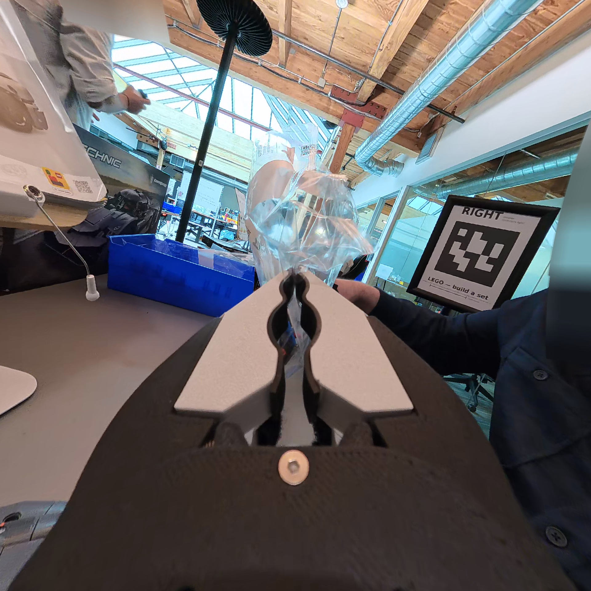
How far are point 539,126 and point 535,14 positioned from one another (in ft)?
3.461

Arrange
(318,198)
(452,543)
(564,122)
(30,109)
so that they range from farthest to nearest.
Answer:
(564,122) > (30,109) > (318,198) > (452,543)

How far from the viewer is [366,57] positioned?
127.38 inches

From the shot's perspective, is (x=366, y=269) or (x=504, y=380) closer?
(x=504, y=380)

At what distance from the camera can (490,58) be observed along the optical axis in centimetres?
262.4

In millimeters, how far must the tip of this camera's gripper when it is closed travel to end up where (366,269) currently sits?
4348

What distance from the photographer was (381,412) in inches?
2.49

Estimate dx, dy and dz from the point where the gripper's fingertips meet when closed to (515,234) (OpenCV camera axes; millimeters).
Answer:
(562, -140, 482)

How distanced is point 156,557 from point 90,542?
12 mm

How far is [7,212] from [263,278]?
0.194 metres

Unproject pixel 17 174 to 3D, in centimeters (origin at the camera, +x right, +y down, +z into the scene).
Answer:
(-20.7, -9.1, 18.5)

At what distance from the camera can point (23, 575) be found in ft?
0.132

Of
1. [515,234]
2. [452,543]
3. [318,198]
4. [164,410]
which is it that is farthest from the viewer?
[515,234]

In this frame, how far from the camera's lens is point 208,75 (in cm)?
496.4

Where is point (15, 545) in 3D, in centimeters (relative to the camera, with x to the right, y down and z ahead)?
(-12.2, 10.9, 10.8)

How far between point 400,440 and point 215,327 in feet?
0.218

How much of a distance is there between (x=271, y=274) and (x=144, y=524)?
0.371ft

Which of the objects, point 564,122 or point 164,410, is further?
point 564,122

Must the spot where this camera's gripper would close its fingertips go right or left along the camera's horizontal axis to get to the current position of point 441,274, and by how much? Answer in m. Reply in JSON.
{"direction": "right", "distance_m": 0.438}

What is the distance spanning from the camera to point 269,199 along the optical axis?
141mm

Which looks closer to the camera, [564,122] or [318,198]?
[318,198]

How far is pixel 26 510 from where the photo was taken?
12.6cm

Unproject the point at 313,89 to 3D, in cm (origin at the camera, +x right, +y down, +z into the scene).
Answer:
(25.4, -296.8, 356.5)

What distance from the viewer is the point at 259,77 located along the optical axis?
12.097 feet

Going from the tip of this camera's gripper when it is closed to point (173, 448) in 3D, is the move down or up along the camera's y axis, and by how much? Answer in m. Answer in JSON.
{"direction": "down", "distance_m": 0.050}

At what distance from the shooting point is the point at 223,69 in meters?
1.359

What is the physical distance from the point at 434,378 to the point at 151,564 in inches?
2.88
